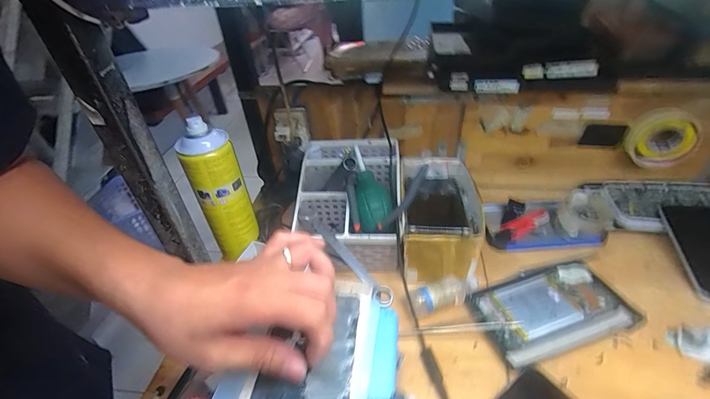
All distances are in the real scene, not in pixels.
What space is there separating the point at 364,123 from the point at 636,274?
43.9cm

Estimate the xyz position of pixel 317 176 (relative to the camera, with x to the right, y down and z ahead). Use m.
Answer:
(-0.061, -0.037, 0.536)

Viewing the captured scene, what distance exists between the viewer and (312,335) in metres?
0.227

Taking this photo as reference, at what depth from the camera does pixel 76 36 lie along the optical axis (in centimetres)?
24.6

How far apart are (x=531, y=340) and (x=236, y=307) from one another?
0.330 meters

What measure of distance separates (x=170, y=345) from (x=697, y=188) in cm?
71.1

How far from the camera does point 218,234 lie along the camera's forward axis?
18.15 inches

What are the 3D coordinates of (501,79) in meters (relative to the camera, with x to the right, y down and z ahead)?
(0.187, -0.153, 0.421)

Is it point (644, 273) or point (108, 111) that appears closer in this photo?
point (108, 111)

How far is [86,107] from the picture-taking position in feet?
0.913

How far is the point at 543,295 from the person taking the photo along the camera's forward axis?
41.4 cm

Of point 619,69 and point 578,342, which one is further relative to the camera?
point 619,69

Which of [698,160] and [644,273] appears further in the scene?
[698,160]

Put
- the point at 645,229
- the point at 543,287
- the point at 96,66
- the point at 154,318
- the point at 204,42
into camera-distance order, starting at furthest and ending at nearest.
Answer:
the point at 204,42, the point at 645,229, the point at 543,287, the point at 96,66, the point at 154,318

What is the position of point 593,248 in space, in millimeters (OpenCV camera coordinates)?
(347, 71, 480)

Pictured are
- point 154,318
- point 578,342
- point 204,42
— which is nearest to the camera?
point 154,318

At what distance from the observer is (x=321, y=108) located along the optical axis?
22.14 inches

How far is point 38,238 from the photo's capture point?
261mm

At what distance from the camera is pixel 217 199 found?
422 mm

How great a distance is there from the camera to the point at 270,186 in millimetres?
661

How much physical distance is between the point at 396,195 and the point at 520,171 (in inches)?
10.14

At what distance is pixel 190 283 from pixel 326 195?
267 millimetres

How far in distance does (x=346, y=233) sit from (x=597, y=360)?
31.5cm
